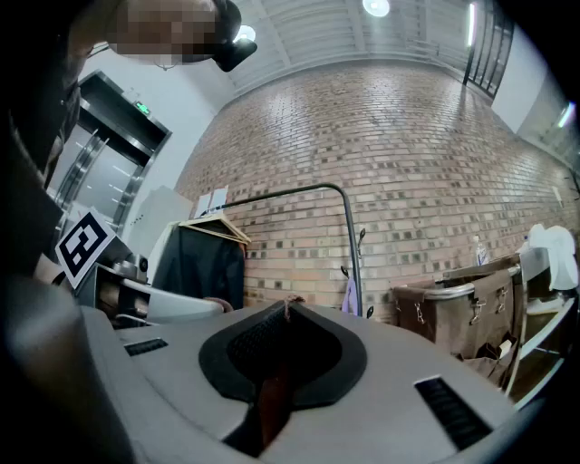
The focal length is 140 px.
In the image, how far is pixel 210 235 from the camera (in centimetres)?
74.5

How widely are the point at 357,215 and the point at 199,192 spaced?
1636 millimetres

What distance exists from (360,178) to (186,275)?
1.171m

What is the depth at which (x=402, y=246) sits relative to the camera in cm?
60.6

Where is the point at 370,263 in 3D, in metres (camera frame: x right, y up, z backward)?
(0.400, -0.171, -0.642)

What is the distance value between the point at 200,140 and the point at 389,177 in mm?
3166

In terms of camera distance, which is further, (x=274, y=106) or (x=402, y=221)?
(x=274, y=106)

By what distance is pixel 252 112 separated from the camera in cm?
173.2

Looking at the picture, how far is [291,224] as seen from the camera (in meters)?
0.862

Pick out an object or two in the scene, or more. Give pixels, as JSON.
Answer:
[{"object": "wooden hanger", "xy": [213, 227]}]

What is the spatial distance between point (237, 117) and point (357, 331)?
9.437ft

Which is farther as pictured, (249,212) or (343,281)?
(249,212)

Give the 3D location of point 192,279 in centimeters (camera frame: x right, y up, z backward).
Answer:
(-53.1, -26.2, -60.7)

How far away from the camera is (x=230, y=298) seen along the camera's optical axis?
70.4 centimetres

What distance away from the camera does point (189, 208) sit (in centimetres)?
131.8

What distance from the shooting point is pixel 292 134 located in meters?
1.168

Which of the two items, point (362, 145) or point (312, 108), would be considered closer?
point (362, 145)

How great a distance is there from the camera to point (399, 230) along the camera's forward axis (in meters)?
0.635
